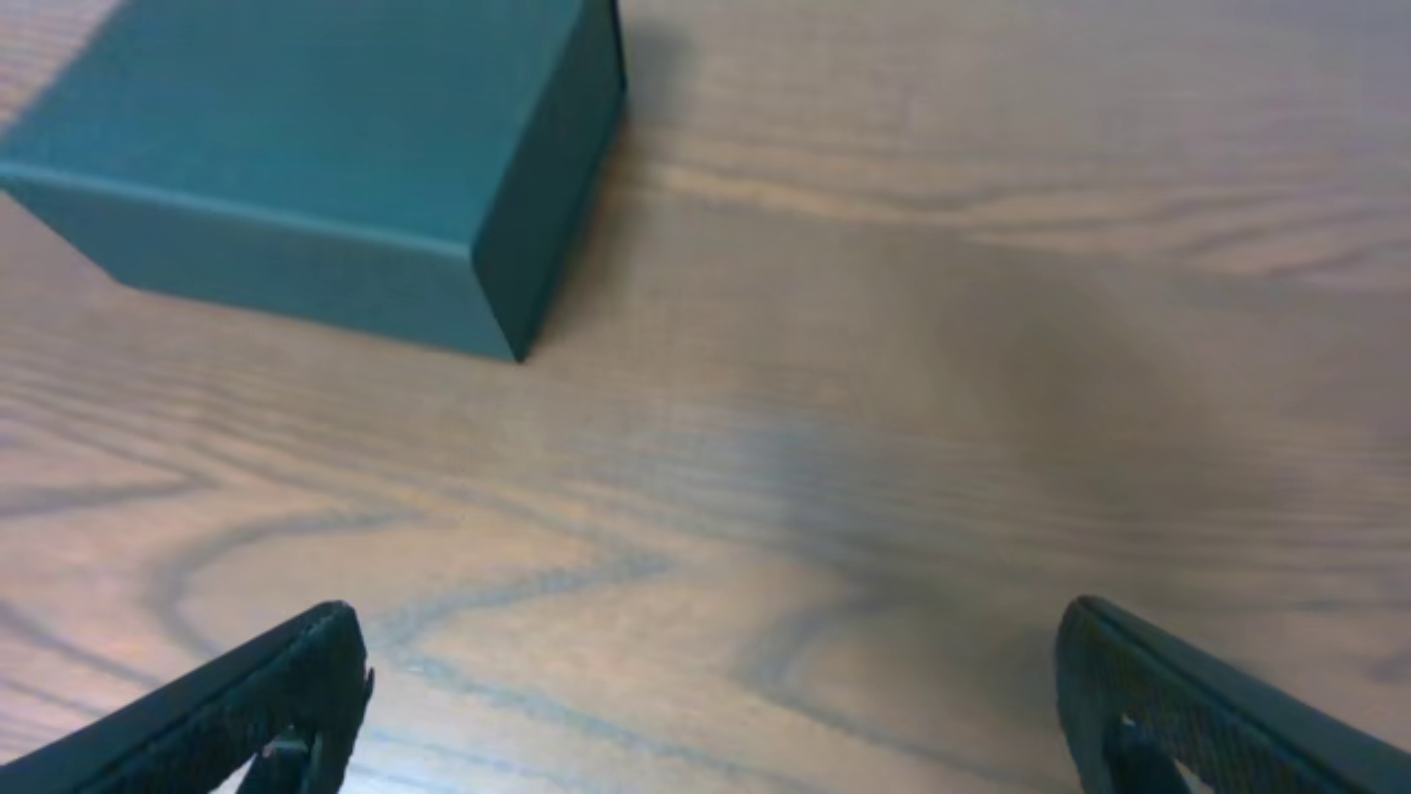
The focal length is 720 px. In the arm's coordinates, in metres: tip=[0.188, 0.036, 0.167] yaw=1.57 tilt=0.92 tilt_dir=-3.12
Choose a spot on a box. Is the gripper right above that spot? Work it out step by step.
Box: pixel (305, 157)
Spot straight below the gripper: (712, 732)
Gap right in the image ≈ -0.152 m
Gap up in the image ≈ 0.189 m
Image right, in the arm's axes = (cos(yaw), sin(yaw)) = (cos(1.57), sin(1.57)) = (0.001, 1.000)
Image up, in the arm's axes = (-sin(yaw), cos(yaw)) = (-1.000, 0.001)
Move = gap right × image right + gap up × image up = -0.152 × (0.001, 1.000) + 0.189 × (-1.000, 0.001) = (-0.189, -0.152) m
Goal = tip + move = (0.188, 0.036) + (-0.189, -0.152) = (-0.001, -0.116) m
Distance to move = √((-0.189)² + (-0.152)²) = 0.243 m
Lined up (within 0.02 m)? 0.243 ≥ 0.02, so no
